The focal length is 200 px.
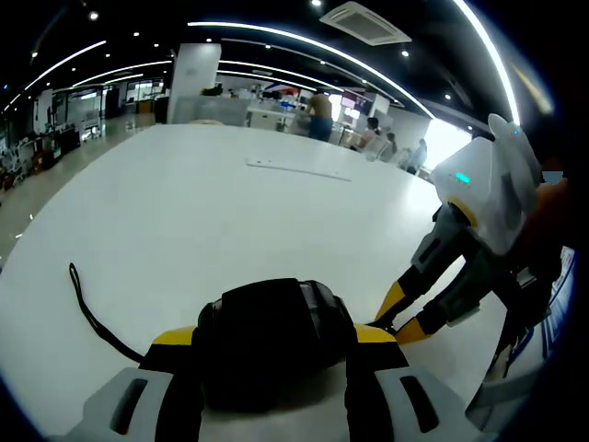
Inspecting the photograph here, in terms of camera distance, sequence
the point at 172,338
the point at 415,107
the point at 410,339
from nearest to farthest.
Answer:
the point at 172,338 → the point at 410,339 → the point at 415,107

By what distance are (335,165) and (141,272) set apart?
0.650 metres

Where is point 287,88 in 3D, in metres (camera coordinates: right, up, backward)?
(0.115, 4.341, -4.684)

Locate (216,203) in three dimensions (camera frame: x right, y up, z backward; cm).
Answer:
(-10.0, 4.5, -27.6)

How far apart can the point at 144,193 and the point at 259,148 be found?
409mm

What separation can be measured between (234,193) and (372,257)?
0.237 meters

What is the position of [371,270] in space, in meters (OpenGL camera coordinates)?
(0.117, -0.049, -0.239)

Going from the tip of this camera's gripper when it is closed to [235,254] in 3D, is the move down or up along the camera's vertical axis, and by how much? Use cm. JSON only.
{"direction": "up", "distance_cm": 3.6}

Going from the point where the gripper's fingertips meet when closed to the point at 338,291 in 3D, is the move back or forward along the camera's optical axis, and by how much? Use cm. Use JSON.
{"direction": "forward", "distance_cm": 8.4}

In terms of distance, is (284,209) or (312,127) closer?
(284,209)

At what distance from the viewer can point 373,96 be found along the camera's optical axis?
14.861 feet

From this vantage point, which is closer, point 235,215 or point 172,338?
point 172,338

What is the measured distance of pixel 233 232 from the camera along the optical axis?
0.768ft

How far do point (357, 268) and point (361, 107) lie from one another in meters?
4.929

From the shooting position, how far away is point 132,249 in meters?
0.168

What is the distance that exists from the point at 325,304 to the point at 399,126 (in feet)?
22.457

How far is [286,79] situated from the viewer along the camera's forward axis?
4.525 metres

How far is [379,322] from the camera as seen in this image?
0.162 metres

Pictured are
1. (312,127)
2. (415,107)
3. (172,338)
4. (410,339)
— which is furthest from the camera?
(415,107)

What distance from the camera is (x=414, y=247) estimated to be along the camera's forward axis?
12.85 inches

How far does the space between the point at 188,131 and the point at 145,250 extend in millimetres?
667

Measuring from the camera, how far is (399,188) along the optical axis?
0.693 meters

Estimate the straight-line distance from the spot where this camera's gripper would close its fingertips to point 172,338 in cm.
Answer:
7.2

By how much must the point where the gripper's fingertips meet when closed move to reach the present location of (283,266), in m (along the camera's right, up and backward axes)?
(-0.003, 0.023, -0.095)

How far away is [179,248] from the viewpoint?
0.191 metres

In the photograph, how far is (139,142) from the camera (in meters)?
0.452

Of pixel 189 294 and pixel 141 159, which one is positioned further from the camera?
pixel 141 159
